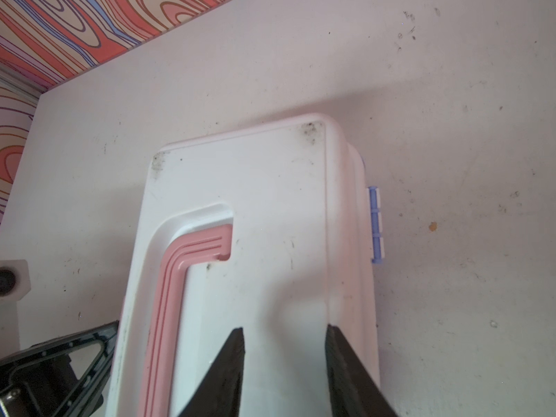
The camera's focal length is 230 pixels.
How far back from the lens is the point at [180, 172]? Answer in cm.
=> Close to 15.6 centimeters.
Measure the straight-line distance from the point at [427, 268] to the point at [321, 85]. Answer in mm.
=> roughly 222 millimeters
